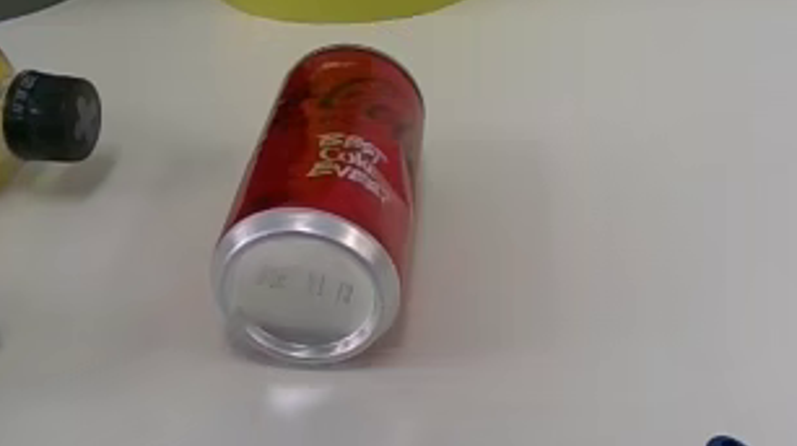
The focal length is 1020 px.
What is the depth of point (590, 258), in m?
0.326
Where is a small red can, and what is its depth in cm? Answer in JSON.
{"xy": [318, 242], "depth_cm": 26.3}
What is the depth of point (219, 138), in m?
0.403
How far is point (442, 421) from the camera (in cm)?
27.1
